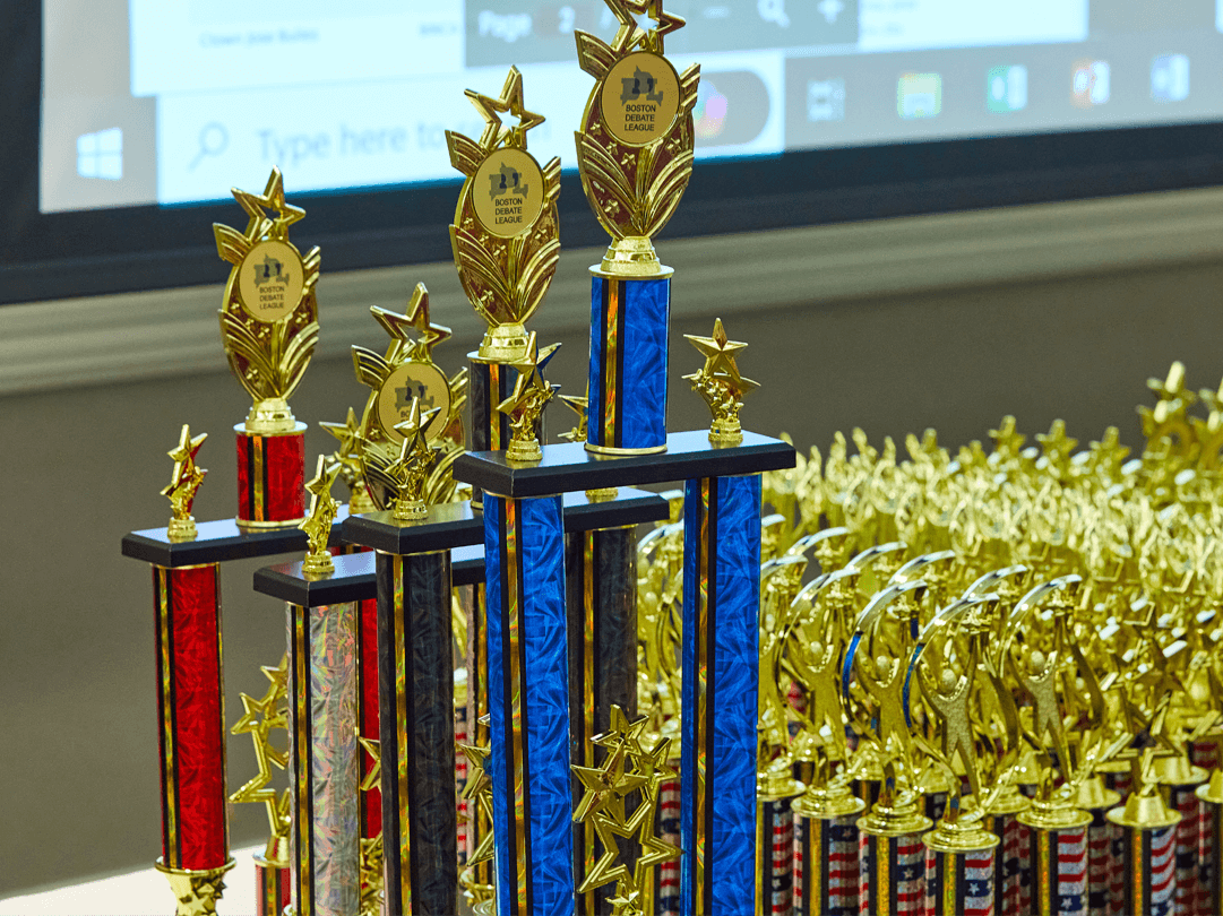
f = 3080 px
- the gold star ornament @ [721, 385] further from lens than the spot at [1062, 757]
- no
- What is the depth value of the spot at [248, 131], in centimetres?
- roughly 316.3 centimetres
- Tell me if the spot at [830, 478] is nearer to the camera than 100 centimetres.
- no
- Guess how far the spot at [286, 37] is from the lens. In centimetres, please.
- roughly 317.9 centimetres
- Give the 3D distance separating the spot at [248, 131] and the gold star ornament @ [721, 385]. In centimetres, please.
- roughly 116.0 centimetres
